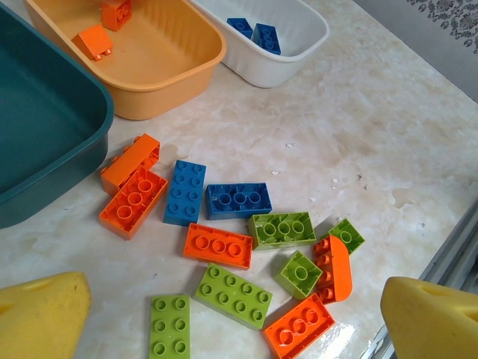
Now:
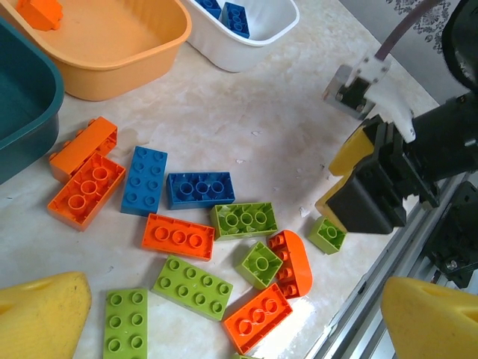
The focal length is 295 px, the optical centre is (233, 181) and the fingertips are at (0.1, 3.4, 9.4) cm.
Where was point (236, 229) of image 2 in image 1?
[274, 239]
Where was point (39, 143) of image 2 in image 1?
[92, 159]
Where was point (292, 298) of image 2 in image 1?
[328, 302]
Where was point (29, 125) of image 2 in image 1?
[83, 143]
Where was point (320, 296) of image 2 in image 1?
[363, 309]
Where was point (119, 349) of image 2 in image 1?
[164, 352]
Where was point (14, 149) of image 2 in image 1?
[71, 165]
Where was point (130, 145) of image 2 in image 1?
[171, 159]
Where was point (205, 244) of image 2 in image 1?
[243, 253]
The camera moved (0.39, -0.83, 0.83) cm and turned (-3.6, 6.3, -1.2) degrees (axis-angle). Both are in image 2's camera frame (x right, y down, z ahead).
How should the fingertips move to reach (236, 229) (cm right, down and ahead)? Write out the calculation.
In image 1: (274, 239)
Lens distortion: small
Corrected for the turn = (274, 239) rotated by (3.6, -6.3, 1.2) degrees = (240, 220)
Parallax in y = 220 - 229 = -9 px, too small to triangulate
Depth by eye ≈ 29.8 cm
Right of the camera = (x - centre x) × depth / focal length = (236 - 233) × 29.8 / 295 = 0.3 cm
Down from the camera = (y - centre y) × depth / focal length = (229 - 181) × 29.8 / 295 = 4.8 cm
Offset = (right, down, depth) - fingertips = (0.3, 4.8, 29.8) - (0.1, 3.4, 9.4) = (0.2, 1.4, 20.4) cm
If I closed now, would that point be between the fingertips? no
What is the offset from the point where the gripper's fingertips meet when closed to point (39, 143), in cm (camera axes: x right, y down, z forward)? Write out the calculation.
In image 1: (92, 159)
Lens distortion: small, but the shift is too small to rely on once the turn is undone
Depth by eye ≈ 24.1 cm
Right of the camera ≈ -16.1 cm
Down from the camera ≈ -3.2 cm
Offset = (right, down, depth) - fingertips = (-16.1, -3.2, 24.1) - (0.1, 3.4, 9.4) = (-16.2, -6.6, 14.7) cm
If I closed now, would that point be between the fingertips? no
